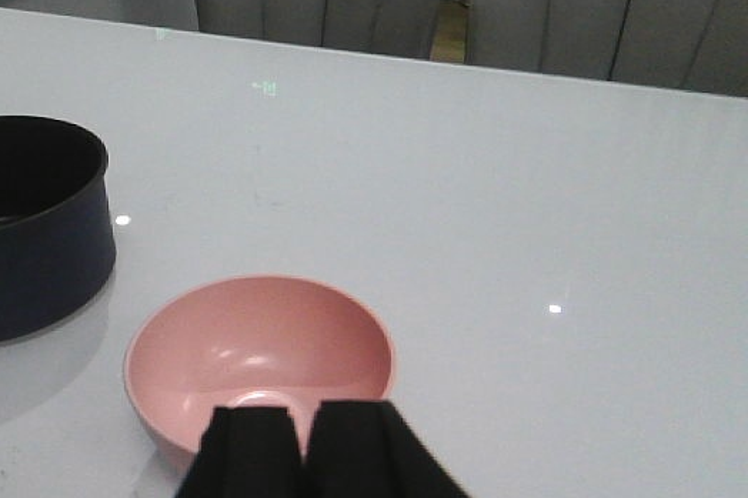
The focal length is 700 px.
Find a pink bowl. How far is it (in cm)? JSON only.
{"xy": [286, 341], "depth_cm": 40.8}
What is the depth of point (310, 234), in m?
0.553
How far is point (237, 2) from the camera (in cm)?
132.5
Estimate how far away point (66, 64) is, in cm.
87.8
